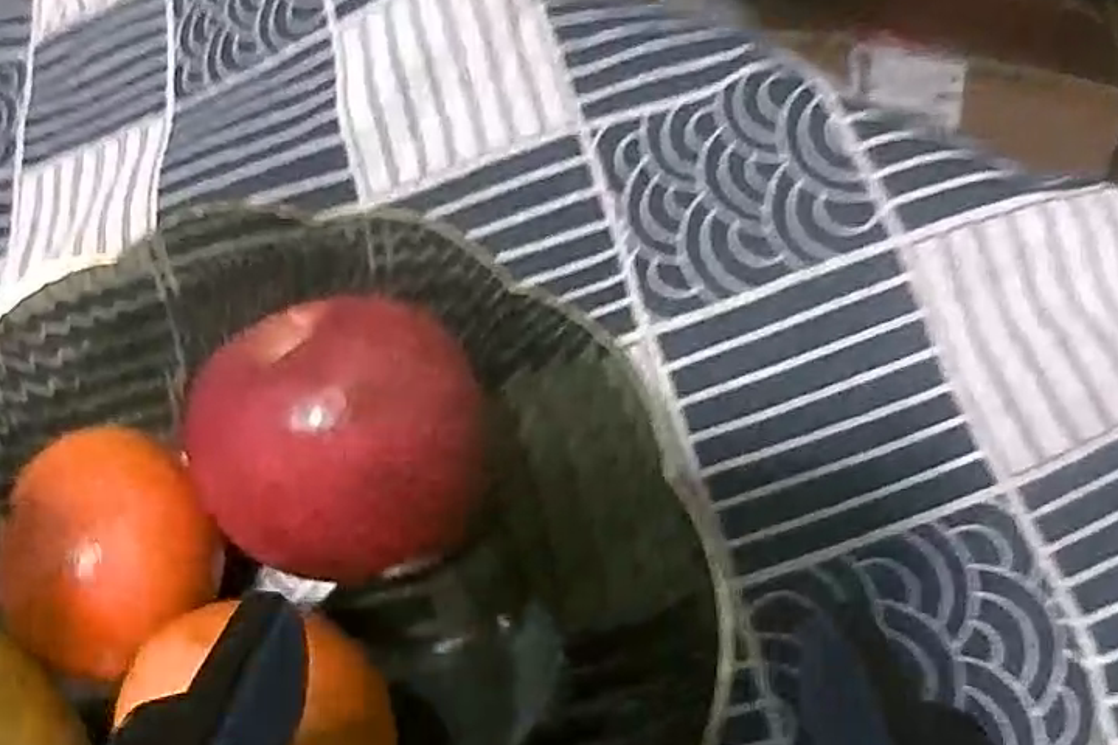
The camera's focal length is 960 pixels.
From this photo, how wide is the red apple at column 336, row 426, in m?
0.069 meters

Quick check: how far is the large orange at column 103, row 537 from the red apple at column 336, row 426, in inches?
2.5 inches

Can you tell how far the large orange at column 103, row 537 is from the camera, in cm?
20.4 centimeters

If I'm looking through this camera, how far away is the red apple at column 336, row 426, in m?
0.203 meters

